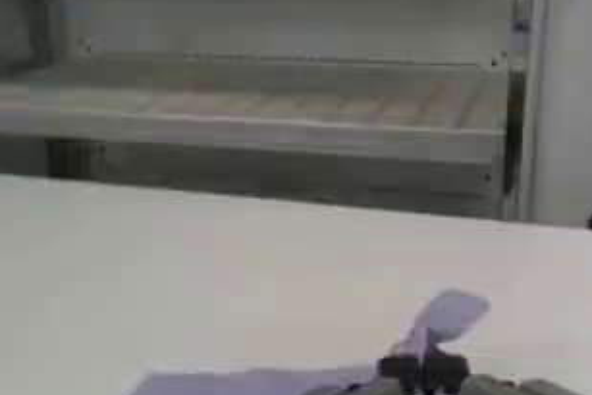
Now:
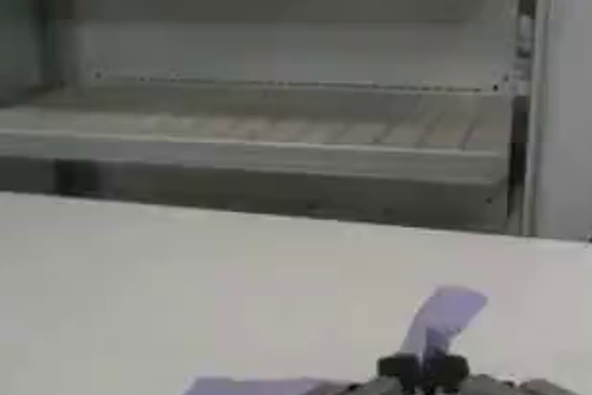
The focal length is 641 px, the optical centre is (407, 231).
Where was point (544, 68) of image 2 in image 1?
[543, 43]
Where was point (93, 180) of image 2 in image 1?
[85, 158]
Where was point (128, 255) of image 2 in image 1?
[103, 240]
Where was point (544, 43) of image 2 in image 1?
[544, 17]
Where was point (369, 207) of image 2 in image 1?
[365, 184]
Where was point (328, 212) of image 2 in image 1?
[324, 190]
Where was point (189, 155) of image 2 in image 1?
[180, 132]
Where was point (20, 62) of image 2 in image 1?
[8, 36]
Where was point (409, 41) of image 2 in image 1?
[406, 15]
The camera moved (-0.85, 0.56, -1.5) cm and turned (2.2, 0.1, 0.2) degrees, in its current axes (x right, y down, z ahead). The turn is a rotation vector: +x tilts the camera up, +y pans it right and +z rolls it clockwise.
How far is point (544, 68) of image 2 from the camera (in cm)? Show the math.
In image 1: (543, 43)
Lens distortion: small
With the camera's turn undone = (543, 43) rotated by (-2.2, -0.1, -0.2) degrees = (540, 69)
Shift in x = 540 - 544 = -4 px, too small to triangulate
Depth by eye ≈ 105.5 cm
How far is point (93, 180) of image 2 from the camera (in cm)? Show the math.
In image 1: (85, 158)
Lens distortion: small
With the camera's turn undone = (85, 158) rotated by (-2.2, -0.1, -0.2) degrees = (85, 184)
Shift in x = 85 - 93 = -8 px, too small to triangulate
Depth by eye ≈ 132.4 cm
